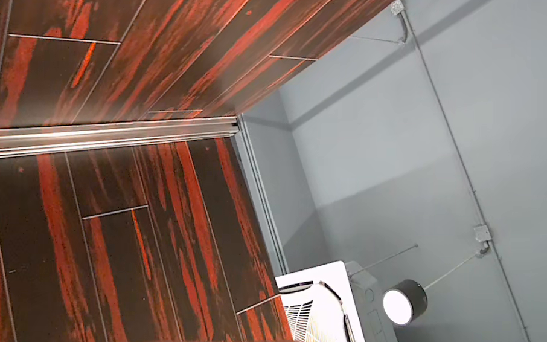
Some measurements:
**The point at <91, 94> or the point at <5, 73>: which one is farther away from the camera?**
The point at <91, 94>.

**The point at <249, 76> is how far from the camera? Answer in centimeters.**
About 70.0 cm.

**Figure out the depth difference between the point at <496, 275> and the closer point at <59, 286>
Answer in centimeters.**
About 186.7 cm.

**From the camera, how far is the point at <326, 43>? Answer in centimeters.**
About 65.2 cm.

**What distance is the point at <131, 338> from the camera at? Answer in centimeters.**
About 68.4 cm.

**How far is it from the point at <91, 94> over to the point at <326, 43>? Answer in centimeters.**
About 36.7 cm.

